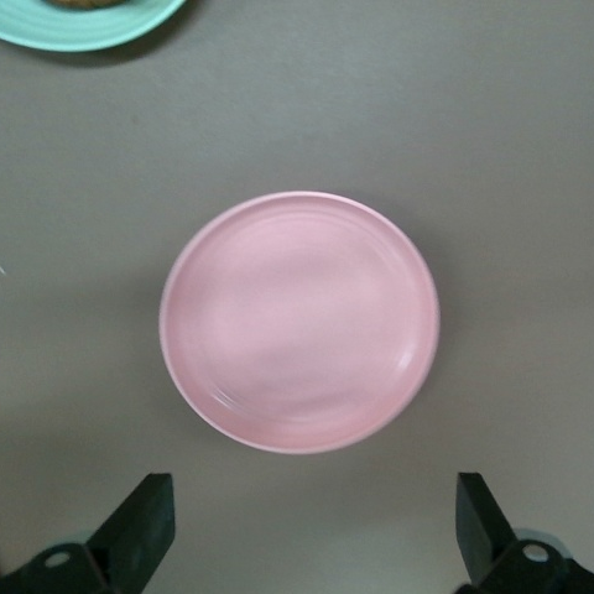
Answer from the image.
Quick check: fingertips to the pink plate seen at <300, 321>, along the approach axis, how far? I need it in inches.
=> 8.1
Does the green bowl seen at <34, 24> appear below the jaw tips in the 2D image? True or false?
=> False
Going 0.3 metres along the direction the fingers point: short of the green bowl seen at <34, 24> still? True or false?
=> False
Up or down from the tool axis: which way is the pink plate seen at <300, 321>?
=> up
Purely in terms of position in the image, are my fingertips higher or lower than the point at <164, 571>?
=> Higher
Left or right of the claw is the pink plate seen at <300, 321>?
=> left
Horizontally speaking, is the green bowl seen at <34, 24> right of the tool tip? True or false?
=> False
